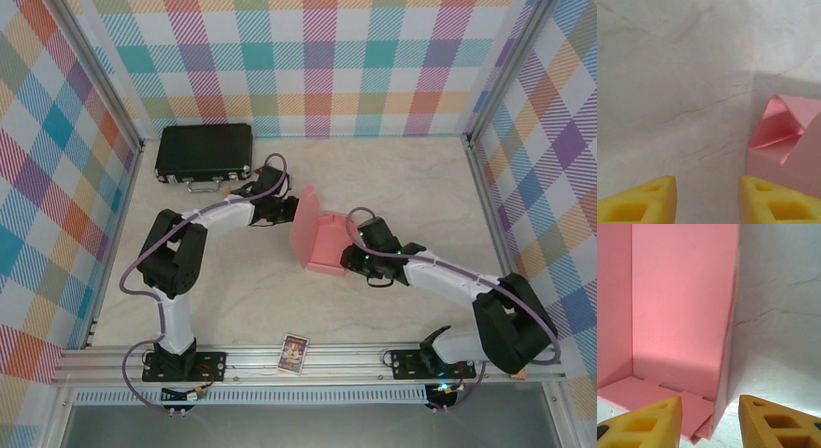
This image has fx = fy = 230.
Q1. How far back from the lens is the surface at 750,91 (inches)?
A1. About 6.8 inches

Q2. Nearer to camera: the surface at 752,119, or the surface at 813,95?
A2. The surface at 752,119

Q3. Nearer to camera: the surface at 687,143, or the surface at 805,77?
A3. The surface at 687,143

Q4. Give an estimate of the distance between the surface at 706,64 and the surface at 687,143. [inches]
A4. About 2.1 inches

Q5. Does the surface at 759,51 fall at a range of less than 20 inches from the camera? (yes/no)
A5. Yes

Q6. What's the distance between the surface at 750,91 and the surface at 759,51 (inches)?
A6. About 1.3 inches

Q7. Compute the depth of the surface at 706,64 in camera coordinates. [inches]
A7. About 6.1 inches

